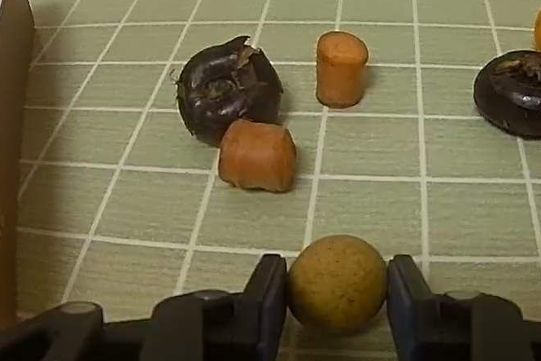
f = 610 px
Suppose the image were accidentally flipped horizontally. Would the white grid then show up to the left or right of the round yellow-brown fruit located at (x=338, y=283)?
(1) left
(2) right
1
If the camera had to face away from the white grid, which way would it rotate, left or right?
(1) left
(2) right
1
If fog creeps into the image from the bottom edge, which of the round yellow-brown fruit located at (x=338, y=283) or the upright orange carrot stub is swallowed first?
(1) the round yellow-brown fruit
(2) the upright orange carrot stub
1
